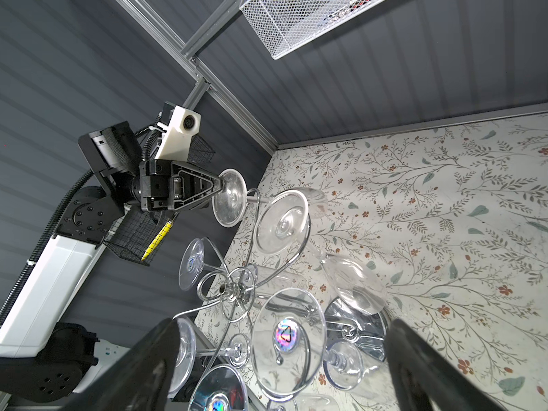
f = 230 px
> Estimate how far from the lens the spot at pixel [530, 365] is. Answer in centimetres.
30.1 cm
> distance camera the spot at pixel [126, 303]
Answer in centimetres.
74.6 cm
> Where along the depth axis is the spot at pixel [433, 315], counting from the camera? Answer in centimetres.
39.3 cm
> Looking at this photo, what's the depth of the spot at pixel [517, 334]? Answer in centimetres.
32.0 cm
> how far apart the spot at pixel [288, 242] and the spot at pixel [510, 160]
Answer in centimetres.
48.8 cm
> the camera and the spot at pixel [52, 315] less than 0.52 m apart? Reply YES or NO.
YES
